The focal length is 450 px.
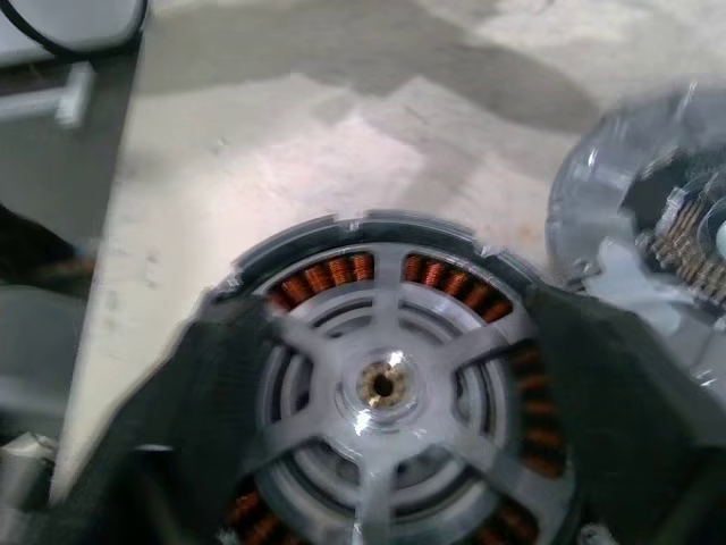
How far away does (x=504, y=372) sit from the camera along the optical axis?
0.092 m

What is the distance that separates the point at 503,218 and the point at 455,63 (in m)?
0.082

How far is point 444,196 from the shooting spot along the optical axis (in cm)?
15.6

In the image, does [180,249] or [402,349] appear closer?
[402,349]

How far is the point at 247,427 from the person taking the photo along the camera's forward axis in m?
0.084

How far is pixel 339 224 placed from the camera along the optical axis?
4.52 inches

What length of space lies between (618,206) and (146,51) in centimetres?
22.8

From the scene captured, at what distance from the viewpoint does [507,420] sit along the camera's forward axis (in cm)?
8.7

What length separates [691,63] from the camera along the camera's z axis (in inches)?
6.79

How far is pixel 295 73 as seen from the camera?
0.199 m

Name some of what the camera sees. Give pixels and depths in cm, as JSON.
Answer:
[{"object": "spoked rotor", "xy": [385, 392], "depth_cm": 9.0}]

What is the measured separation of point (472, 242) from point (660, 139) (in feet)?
0.175

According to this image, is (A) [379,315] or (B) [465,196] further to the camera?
(B) [465,196]

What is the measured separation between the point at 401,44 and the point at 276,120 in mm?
67

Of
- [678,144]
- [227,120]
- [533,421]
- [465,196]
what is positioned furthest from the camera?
[227,120]

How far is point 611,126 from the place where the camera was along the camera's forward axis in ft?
0.368

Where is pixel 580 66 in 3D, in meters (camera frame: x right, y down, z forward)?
(0.090, -0.084, 0.180)

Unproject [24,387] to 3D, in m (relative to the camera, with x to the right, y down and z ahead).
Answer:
(-0.188, 0.064, 0.248)
